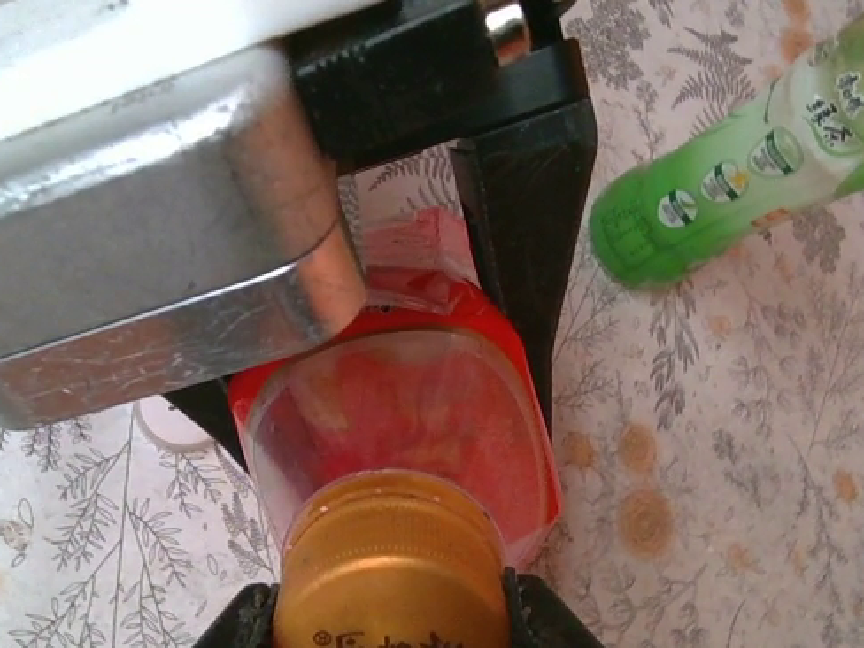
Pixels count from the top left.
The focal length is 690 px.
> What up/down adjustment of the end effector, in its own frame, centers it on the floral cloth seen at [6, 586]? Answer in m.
down: 0.116 m
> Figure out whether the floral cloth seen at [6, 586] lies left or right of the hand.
left
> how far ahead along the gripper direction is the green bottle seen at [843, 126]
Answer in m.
~0.203 m
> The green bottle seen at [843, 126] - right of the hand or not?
yes
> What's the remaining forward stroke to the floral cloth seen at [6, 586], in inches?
~5.0 in
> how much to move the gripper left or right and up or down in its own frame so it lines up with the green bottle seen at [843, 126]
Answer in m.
right: 0.175 m, up: 0.042 m
